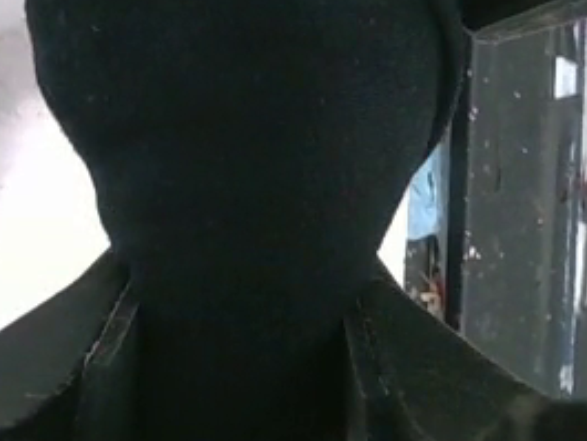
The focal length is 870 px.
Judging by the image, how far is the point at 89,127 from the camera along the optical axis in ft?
0.35

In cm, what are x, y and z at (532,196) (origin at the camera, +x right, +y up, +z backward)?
(9.4, 1.0, -34.4)

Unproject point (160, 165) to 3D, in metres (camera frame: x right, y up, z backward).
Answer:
(-0.016, 0.007, -0.103)

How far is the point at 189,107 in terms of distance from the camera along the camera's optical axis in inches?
3.97

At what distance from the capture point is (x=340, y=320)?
10.6cm

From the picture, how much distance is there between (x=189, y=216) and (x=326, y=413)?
0.03 meters

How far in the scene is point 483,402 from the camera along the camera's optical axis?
2.87 inches

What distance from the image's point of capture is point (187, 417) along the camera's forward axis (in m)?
0.10

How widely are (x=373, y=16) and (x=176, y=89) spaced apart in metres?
0.03

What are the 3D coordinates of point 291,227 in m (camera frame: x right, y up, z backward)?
(0.000, -0.001, -0.103)

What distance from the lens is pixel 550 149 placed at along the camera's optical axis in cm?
34.5

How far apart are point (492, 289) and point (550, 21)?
0.755ft

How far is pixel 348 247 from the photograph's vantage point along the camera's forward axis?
0.11 meters

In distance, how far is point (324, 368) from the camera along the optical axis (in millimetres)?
106

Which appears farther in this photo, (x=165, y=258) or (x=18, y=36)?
(x=18, y=36)

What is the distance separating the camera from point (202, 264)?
10.3 cm

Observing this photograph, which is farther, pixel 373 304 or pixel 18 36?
pixel 18 36

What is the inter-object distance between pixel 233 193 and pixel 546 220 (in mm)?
269

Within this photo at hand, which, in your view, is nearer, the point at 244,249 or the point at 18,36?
the point at 244,249

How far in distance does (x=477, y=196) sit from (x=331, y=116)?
234 millimetres

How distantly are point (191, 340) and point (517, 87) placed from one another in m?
0.26
